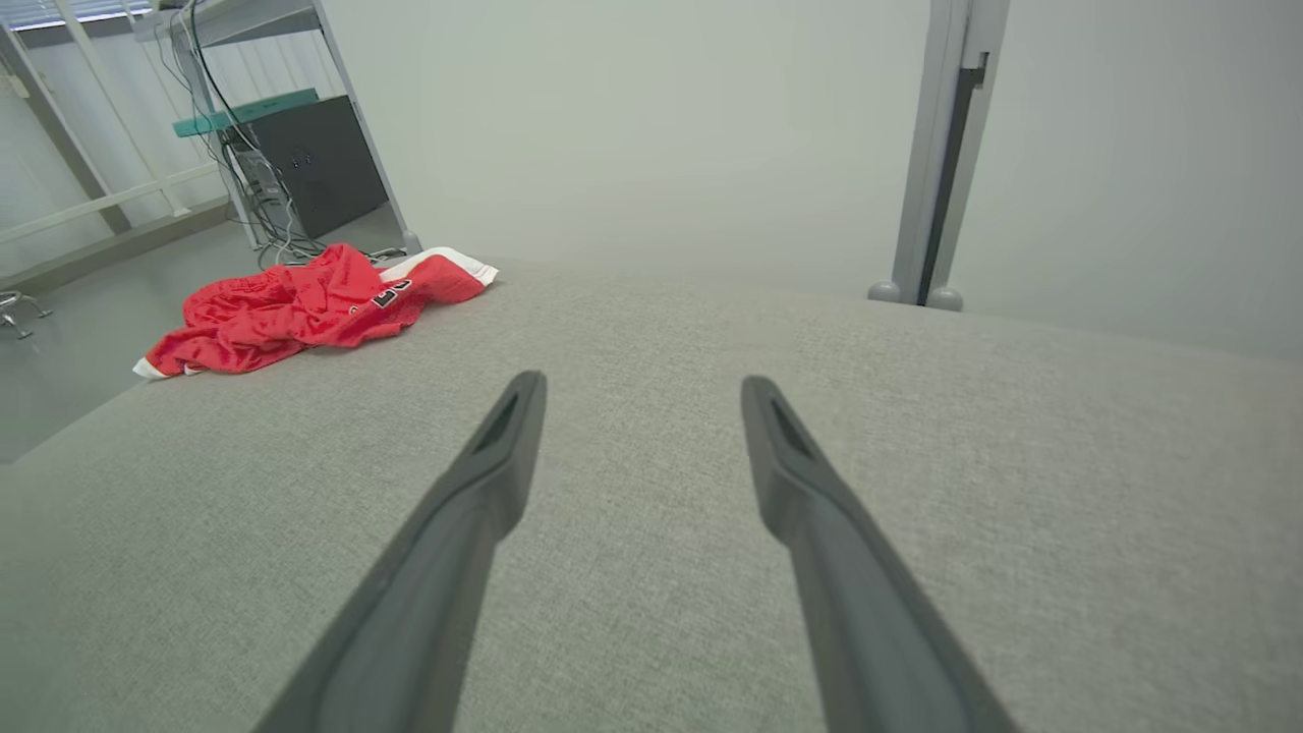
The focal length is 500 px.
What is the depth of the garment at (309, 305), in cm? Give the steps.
Actual size ≈ 29.1 cm
Opposite edges: (148, 352), (460, 262)
Size in the image = sqrt((460 - 148)^2 + (352 - 262)^2) = 325 px
Distance = focal length * actual size / size in the image = 500 * 29.1 / 325 = 44.8 cm
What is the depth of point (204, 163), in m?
2.504
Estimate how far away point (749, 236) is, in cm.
70.2
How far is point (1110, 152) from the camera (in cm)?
46.1
